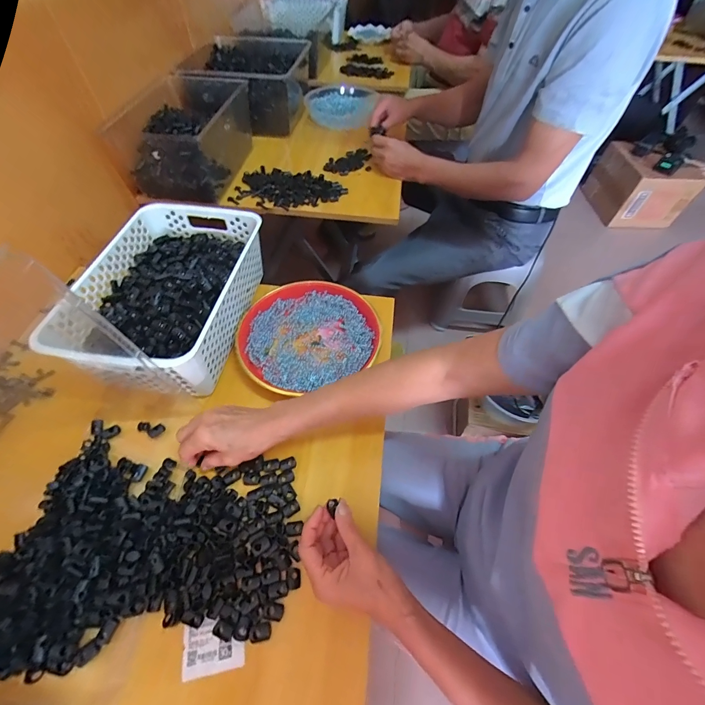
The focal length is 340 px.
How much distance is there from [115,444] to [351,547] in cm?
34.3

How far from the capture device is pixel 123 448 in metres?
0.45

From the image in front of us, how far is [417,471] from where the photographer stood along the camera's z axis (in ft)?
1.61

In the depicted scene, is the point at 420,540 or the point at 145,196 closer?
the point at 420,540

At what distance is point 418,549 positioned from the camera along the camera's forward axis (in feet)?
1.49

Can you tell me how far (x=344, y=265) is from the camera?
149.5cm

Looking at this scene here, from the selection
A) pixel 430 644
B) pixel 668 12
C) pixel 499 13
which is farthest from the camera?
pixel 499 13

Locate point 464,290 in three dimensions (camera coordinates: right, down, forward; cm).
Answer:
(34.0, -18.6, 103.8)

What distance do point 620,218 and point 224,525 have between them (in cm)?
198.1

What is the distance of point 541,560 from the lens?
10.18 inches

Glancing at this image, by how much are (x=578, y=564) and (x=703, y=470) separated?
11.8 centimetres

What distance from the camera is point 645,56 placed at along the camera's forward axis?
1.916 ft

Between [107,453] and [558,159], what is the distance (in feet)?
3.00

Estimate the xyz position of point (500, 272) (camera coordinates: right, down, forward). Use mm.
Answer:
(426, -230, 983)

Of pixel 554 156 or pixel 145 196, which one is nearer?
pixel 554 156

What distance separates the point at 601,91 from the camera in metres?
0.58

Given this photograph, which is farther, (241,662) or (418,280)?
(418,280)

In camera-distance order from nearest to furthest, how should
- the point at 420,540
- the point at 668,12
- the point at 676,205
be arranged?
the point at 420,540
the point at 668,12
the point at 676,205

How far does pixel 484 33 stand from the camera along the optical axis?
1182mm

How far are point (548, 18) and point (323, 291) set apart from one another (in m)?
0.67

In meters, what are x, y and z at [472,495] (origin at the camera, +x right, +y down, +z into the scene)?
(0.156, 0.185, 0.439)

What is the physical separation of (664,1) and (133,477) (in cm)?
104.9

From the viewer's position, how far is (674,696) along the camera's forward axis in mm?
176
